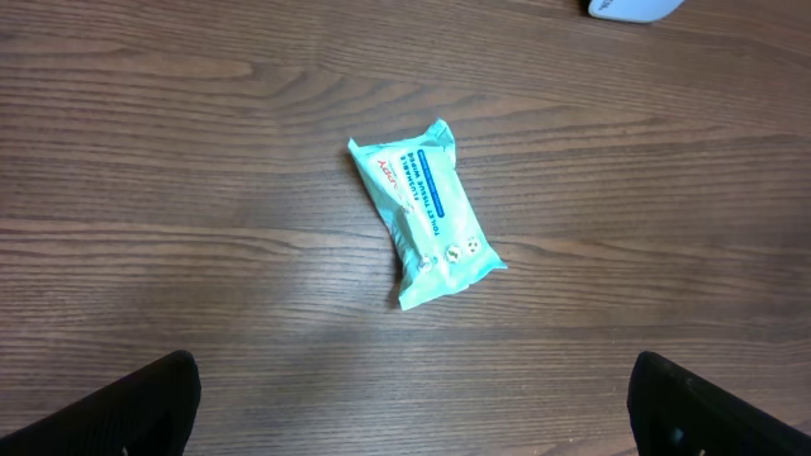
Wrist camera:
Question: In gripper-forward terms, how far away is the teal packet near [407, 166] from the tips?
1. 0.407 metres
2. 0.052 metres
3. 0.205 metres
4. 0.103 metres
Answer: 3. 0.205 metres

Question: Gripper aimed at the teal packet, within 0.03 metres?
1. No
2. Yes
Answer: 2. Yes

